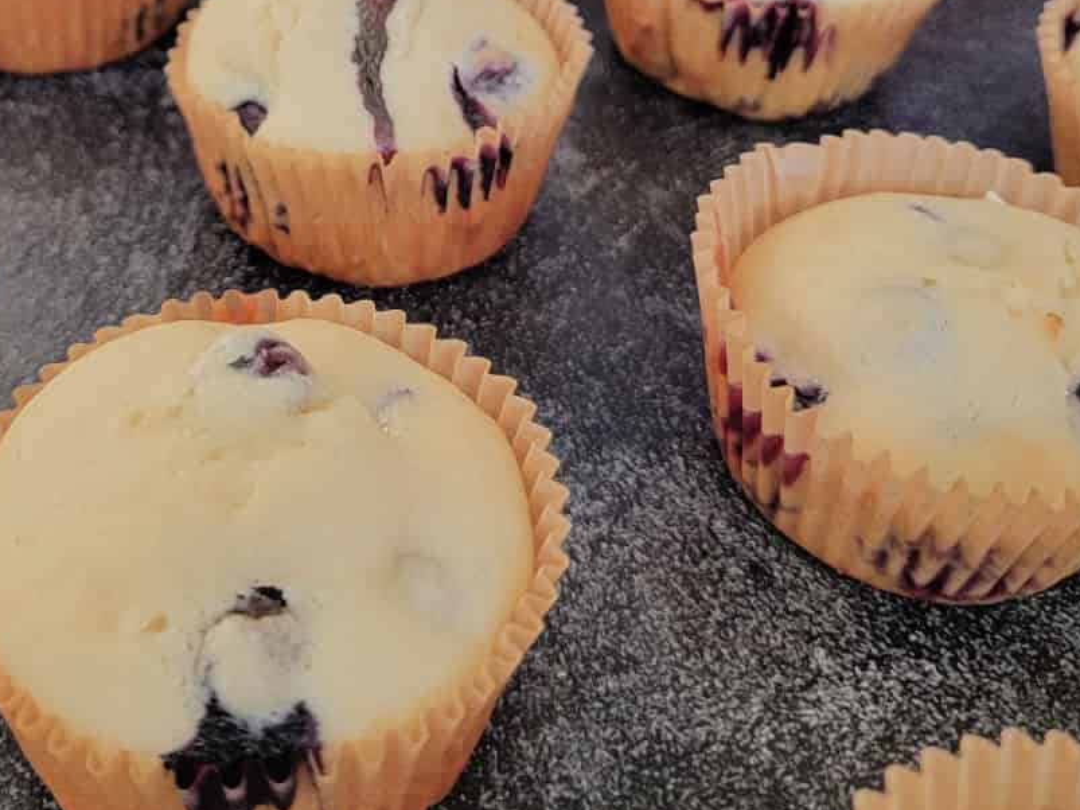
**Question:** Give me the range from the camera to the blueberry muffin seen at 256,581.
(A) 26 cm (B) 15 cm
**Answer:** A

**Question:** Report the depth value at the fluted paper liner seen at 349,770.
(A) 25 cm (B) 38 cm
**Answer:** A

